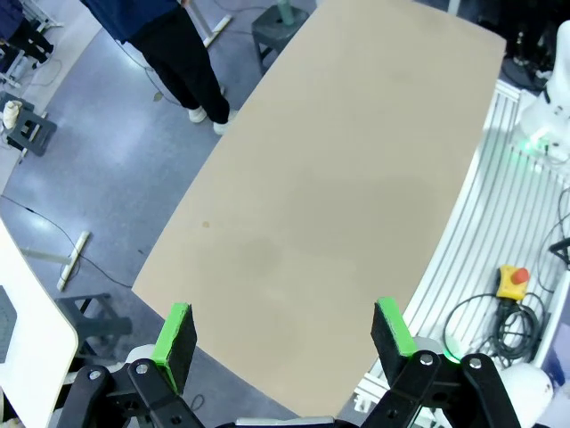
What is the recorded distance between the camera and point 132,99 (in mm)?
2174

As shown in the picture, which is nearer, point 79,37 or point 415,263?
point 415,263

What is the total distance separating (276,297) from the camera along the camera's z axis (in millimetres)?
701

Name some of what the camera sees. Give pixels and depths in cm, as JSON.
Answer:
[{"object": "tan tabletop", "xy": [338, 178], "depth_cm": 73.6}]

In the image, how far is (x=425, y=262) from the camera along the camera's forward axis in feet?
2.125

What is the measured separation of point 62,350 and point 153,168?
4.542 feet

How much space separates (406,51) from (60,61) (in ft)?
12.326

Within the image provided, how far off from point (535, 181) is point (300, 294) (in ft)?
2.506

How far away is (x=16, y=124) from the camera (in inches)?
79.28

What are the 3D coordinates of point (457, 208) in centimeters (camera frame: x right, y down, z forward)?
(47.0, -3.2, 78.9)

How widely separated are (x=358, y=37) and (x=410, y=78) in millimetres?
210

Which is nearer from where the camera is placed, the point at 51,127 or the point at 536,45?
the point at 536,45

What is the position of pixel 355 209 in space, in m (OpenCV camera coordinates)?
(0.161, -0.025, 0.710)

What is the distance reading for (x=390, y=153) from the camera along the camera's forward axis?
723 mm

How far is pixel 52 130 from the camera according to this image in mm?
2373

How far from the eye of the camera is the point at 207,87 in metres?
1.475

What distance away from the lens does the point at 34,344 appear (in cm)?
83.1

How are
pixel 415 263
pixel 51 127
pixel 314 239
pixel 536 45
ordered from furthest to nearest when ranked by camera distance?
pixel 51 127 → pixel 536 45 → pixel 314 239 → pixel 415 263
